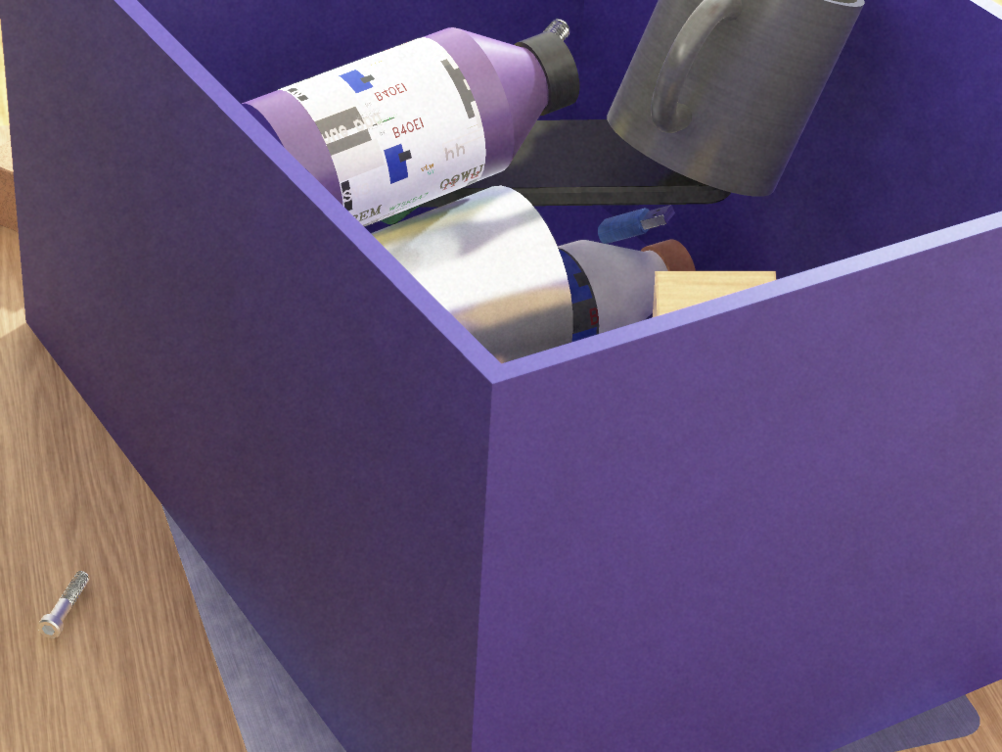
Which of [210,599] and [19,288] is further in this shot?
[19,288]

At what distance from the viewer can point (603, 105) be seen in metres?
1.141

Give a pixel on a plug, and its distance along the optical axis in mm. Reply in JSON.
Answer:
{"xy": [633, 223], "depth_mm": 1036}

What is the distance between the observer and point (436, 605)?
74.1 cm

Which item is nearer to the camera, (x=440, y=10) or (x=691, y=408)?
(x=691, y=408)

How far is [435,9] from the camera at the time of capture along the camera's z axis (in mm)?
1085

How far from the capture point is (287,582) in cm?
85.6

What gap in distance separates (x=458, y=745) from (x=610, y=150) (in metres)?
0.311

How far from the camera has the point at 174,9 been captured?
3.313ft

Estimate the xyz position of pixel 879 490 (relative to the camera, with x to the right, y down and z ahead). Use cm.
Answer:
(12.9, 3.9, 79.0)

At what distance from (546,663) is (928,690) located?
0.198 metres

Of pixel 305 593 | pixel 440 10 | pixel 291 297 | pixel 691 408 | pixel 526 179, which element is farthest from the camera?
pixel 440 10

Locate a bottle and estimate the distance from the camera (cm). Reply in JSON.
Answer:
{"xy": [419, 117], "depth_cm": 84.9}

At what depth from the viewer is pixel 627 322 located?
1.036 meters

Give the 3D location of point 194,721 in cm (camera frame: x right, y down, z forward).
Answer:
(-11.4, 12.8, 85.9)

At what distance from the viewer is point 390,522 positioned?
756mm

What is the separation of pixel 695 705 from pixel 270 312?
0.656ft

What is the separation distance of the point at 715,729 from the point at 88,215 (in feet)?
1.099

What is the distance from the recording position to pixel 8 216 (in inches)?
44.27
